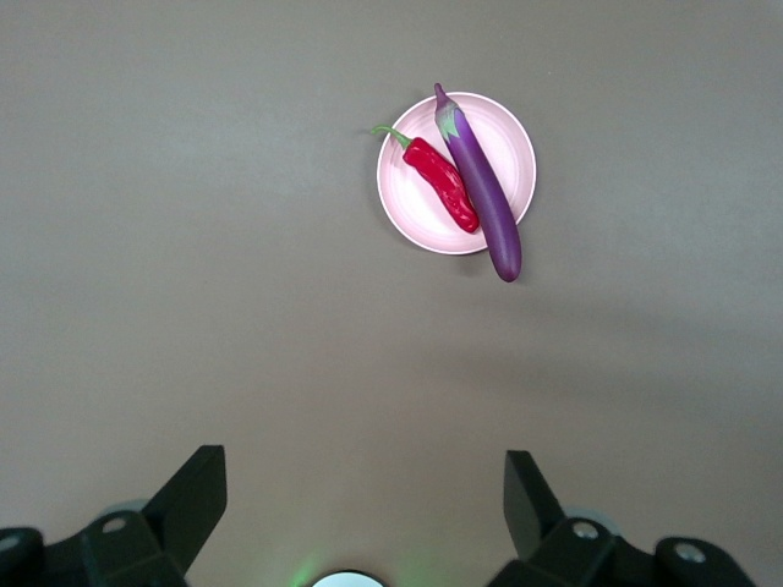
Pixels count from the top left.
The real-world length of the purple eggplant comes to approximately 24.8 centimeters.
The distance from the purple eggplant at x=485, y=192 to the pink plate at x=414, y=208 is 10.3 centimeters.
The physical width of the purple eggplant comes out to 3.7 centimeters.
